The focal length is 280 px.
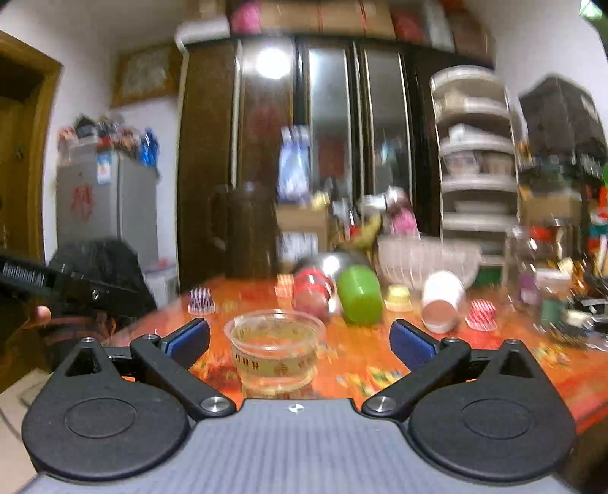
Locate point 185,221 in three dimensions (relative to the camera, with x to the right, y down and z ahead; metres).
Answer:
(-0.595, -0.168, 1.373)

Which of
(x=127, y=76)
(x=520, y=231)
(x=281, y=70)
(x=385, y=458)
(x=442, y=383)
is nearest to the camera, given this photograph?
(x=385, y=458)

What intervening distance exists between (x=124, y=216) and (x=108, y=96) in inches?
51.87

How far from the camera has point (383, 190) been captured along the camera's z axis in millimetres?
1369

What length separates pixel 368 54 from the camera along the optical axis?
126.6 cm

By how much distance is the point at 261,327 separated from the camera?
0.231m

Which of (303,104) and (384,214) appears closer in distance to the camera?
(384,214)

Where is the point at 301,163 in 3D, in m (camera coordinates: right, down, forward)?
(0.007, -0.429, 1.300)

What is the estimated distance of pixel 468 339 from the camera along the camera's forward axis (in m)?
0.328

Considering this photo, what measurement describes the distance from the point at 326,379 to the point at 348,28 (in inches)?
69.55

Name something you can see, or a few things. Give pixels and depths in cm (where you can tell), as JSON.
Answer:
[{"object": "green cup", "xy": [359, 295], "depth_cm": 40.0}, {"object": "clear upright cup", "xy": [275, 348]}]

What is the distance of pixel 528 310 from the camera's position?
37.1 cm

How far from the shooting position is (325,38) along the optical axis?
1262mm

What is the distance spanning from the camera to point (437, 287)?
381 millimetres

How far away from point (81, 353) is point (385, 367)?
287 mm

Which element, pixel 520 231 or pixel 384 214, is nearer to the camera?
pixel 520 231

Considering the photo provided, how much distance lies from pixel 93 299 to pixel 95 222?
4.978ft

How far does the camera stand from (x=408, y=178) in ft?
4.431
